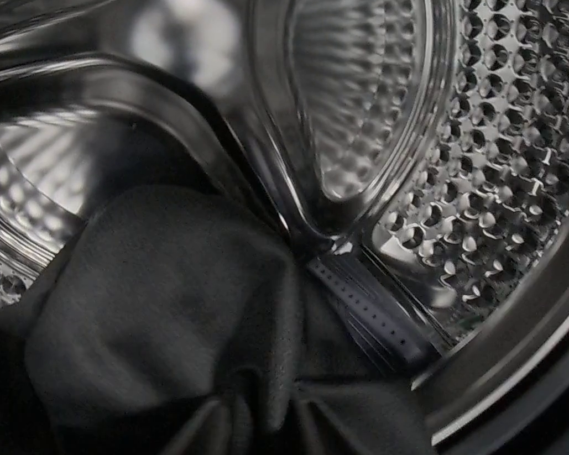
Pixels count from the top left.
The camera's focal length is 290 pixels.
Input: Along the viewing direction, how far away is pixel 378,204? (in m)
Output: From where the picture was taken, pixel 378,204 is about 0.32 m away.
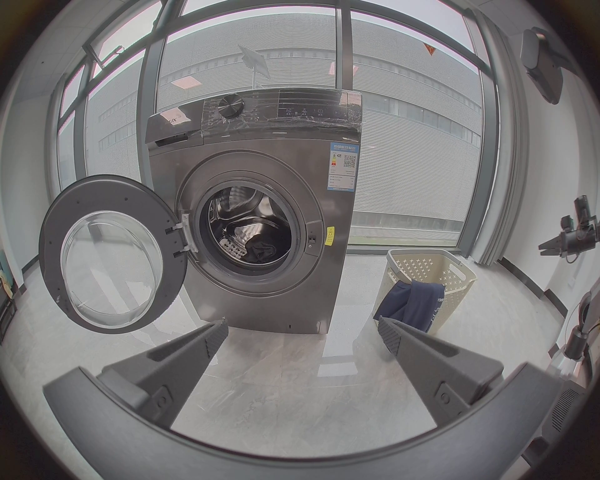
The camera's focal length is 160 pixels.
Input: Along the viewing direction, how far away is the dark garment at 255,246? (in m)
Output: From where the picture was taken, the dark garment at 255,246 is about 0.59 m away.
